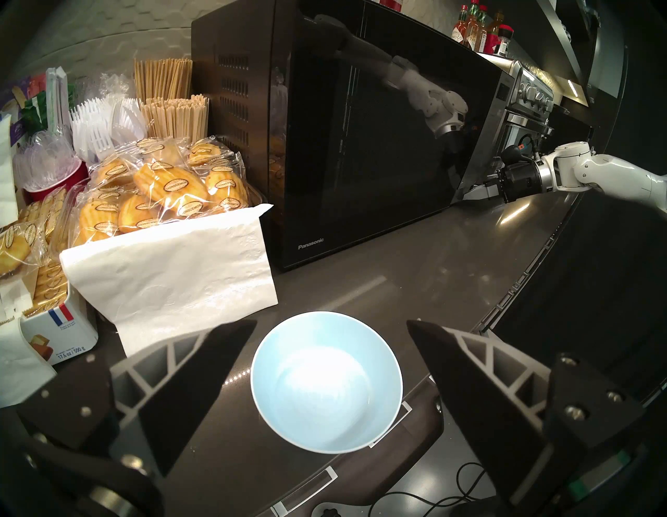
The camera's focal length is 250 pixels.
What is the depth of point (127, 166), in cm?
23.6
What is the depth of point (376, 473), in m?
0.803
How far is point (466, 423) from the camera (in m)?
0.070
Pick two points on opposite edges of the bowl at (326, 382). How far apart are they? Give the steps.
True size ≈ 11.9 cm
Edges: (255, 353), (398, 411)
Size in the image = √((398 − 255)² + (411 − 353)²) = 154 px
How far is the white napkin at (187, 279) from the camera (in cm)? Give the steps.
True size ≈ 16.3 cm
Edges: (91, 304), (268, 259)
Size in the image = √((268 − 91)² + (304 − 259)²) = 183 px
Distance = focal length × true size / size in the image = 250 × 16.3 / 183 = 22.3 cm
